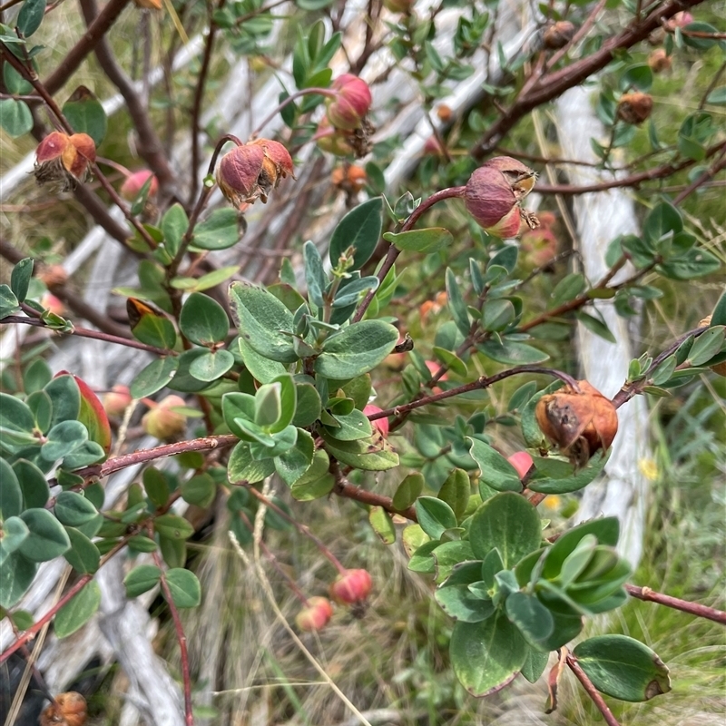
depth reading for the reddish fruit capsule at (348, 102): 29 centimeters
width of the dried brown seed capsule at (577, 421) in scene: 2 centimeters
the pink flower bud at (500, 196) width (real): 2 centimeters
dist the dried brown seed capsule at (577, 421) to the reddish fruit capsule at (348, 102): 16 centimeters
